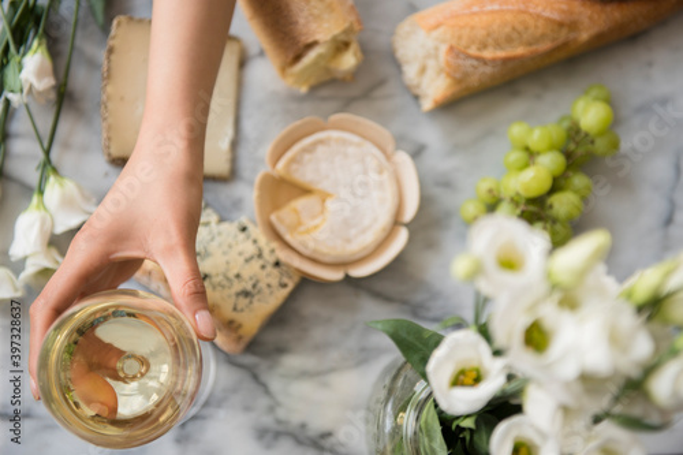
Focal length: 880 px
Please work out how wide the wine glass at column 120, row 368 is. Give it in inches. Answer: 3.3in
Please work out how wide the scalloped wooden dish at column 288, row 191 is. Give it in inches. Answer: 4.4in
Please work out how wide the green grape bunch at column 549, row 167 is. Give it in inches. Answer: 2.7in
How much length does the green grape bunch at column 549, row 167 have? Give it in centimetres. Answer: 12.4cm
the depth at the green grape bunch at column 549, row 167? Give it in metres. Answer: 0.577m
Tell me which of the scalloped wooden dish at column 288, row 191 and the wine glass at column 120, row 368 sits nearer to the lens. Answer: The wine glass
